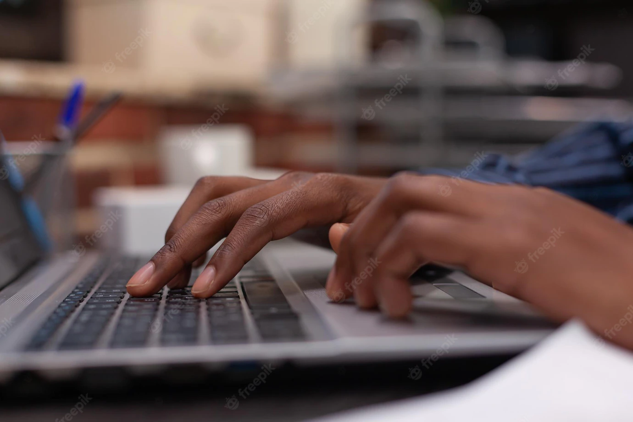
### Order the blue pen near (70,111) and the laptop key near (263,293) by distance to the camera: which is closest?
The nearer to the camera, of the blue pen near (70,111) and the laptop key near (263,293), is the laptop key.

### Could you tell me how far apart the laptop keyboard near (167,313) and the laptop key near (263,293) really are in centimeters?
Going straight from the laptop keyboard near (167,313) to the laptop key near (263,293) covers 5.0 cm.

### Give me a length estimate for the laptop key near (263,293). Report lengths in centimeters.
In the real world, the longest dimension of the laptop key near (263,293) is about 1.8 cm.

